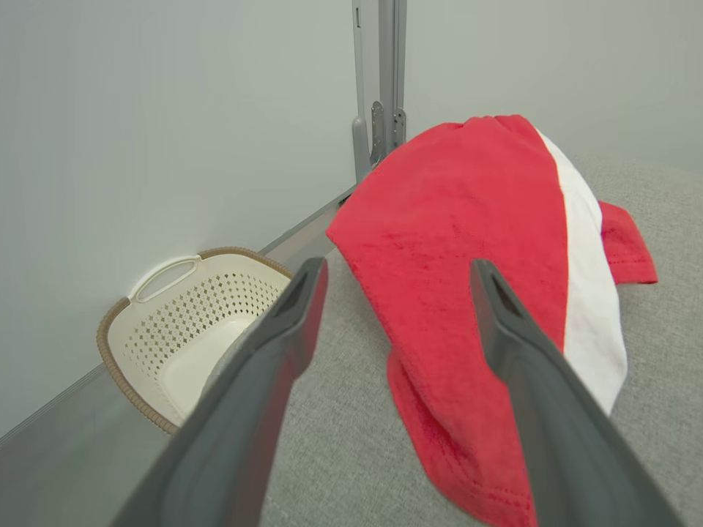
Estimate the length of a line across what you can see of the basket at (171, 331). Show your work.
Real size ≈ 26.2 cm
Edge pixels: (124, 394), (236, 247)
Size in the image = √((236 − 124)² + (394 − 247)²) = 185 px
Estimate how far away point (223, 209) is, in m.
0.605
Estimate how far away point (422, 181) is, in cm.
23.3
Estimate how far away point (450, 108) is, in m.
0.818
